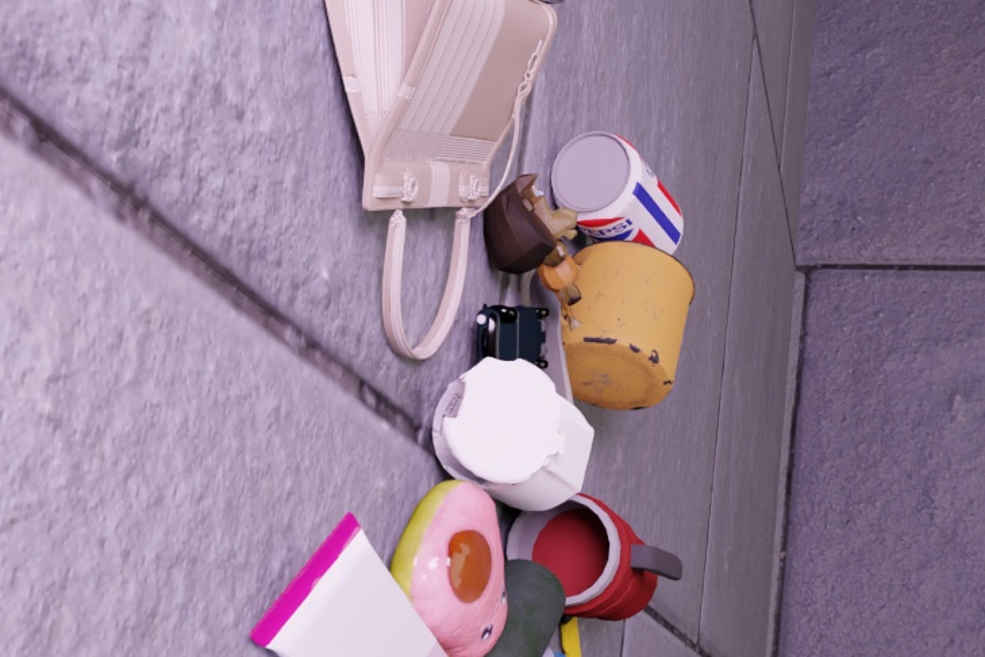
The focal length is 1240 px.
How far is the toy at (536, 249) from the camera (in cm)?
78.8
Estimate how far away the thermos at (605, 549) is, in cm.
92.4
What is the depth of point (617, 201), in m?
0.928
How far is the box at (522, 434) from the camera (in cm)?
73.0
